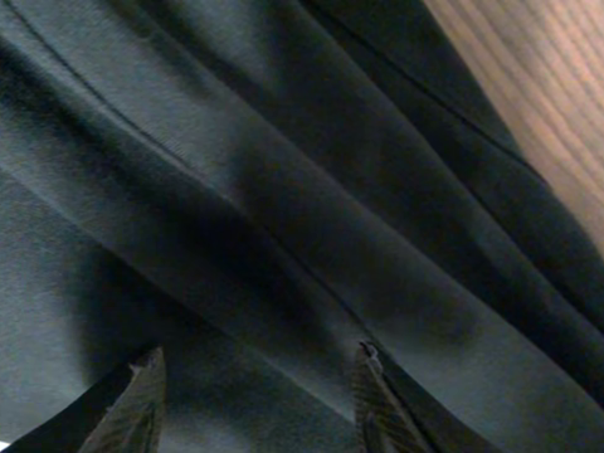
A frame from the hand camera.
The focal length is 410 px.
> what depth is pixel x=602, y=218 at
(in m) Leave out the unit.
0.184
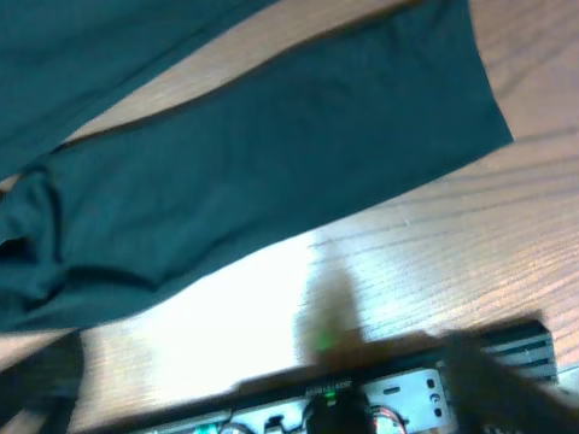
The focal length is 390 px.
> what depth is pixel x=475, y=209 at
(in m) Leave out the unit.
0.337
